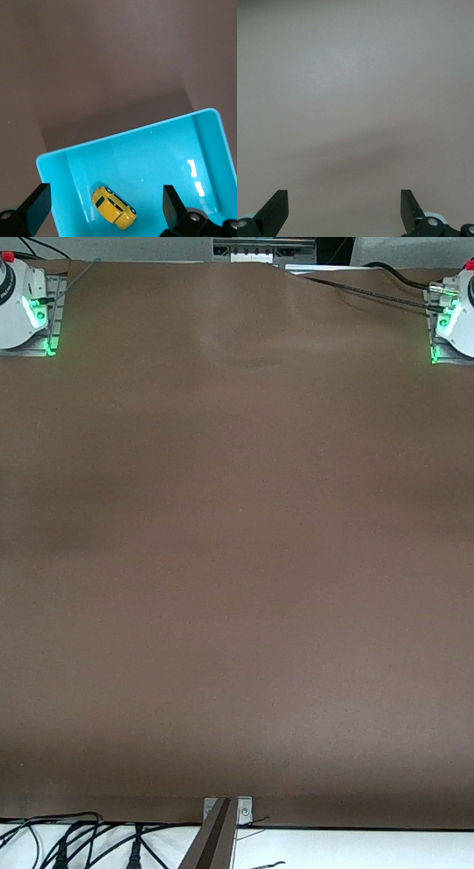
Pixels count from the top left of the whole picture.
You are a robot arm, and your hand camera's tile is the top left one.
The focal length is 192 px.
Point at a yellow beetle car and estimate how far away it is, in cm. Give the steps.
Location: (114, 207)
Opposite edges: (93, 193), (131, 224)
Span in pixels = sqrt((131 - 93)**2 + (224 - 193)**2) = 49 px
Real span ~ 10.5 cm
Depth = focal length * real span / span in pixels = 192 * 10.5 / 49 = 41.1 cm
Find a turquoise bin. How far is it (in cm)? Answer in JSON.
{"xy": [159, 158], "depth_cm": 41.9}
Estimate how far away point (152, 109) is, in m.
0.41
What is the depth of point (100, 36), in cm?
41.6
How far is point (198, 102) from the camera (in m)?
0.40
